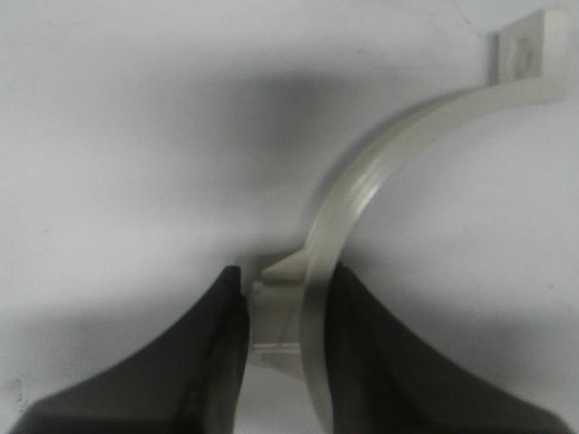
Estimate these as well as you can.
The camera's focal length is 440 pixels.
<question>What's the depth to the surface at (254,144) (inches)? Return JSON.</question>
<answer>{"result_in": 4.9}</answer>
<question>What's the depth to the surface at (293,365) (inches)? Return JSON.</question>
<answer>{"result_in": 5.0}</answer>
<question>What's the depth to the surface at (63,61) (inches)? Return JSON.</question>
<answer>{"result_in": 4.6}</answer>
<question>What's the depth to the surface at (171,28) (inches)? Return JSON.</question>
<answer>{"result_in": 4.7}</answer>
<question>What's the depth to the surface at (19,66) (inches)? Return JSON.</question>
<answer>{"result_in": 4.6}</answer>
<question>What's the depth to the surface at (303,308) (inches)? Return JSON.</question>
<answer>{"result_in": 4.7}</answer>
